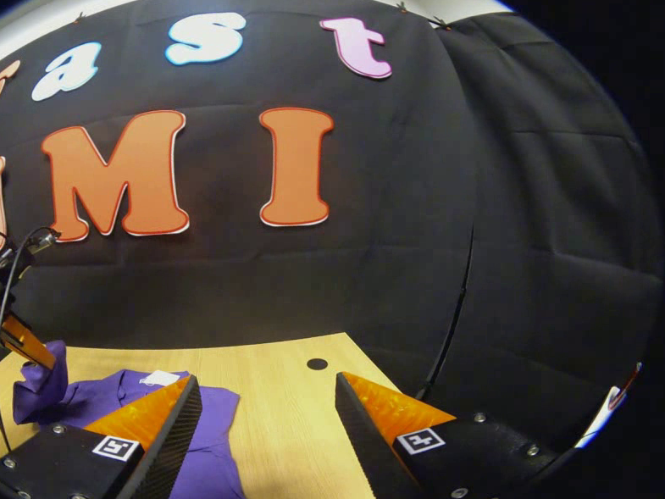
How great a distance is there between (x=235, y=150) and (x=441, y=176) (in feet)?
1.80

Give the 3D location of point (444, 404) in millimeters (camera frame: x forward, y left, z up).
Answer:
(841, -493, -652)

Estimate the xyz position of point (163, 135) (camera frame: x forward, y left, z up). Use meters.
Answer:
(0.411, 0.309, 0.263)

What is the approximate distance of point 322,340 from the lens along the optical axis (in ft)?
2.48

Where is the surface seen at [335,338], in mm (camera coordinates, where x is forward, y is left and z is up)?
(774, -18, -297)

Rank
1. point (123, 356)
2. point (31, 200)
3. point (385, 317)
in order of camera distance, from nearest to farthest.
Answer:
point (31, 200), point (123, 356), point (385, 317)

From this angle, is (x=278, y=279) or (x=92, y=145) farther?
(x=278, y=279)

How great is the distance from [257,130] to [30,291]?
29.18 inches

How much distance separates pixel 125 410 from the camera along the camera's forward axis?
0.07 m

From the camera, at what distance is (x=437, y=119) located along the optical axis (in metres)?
0.66

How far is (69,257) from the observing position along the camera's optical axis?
392mm

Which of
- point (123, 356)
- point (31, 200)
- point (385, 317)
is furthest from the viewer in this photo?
point (385, 317)

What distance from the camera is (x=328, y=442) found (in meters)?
0.36

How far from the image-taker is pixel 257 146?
0.50 meters

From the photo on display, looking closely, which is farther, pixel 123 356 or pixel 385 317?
pixel 385 317

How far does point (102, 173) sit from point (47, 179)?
0.514 feet

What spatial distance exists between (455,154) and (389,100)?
0.26 m

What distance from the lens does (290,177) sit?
552 millimetres

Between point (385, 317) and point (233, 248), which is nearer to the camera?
point (233, 248)

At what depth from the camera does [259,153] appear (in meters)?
0.51

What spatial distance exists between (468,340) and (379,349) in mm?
324

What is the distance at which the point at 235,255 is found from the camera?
566 mm

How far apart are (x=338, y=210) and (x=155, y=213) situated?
402 mm
